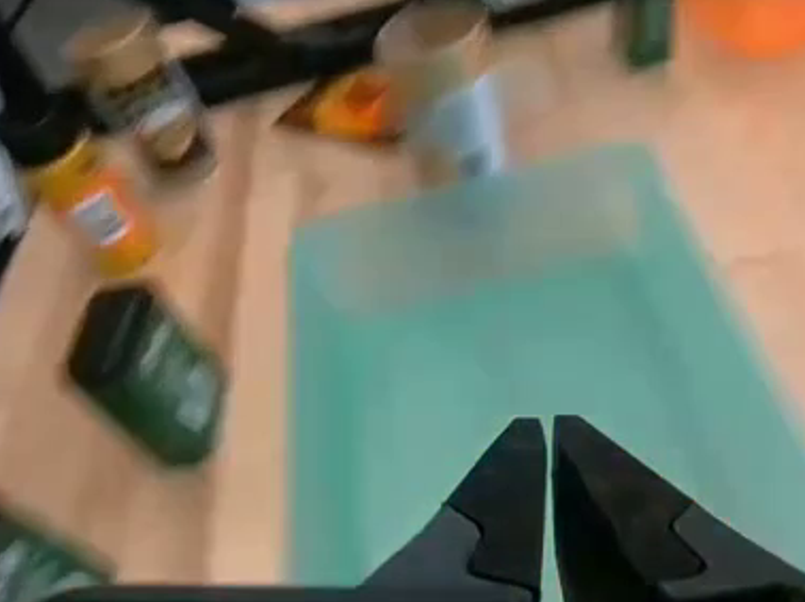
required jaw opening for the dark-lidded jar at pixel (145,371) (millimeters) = 57
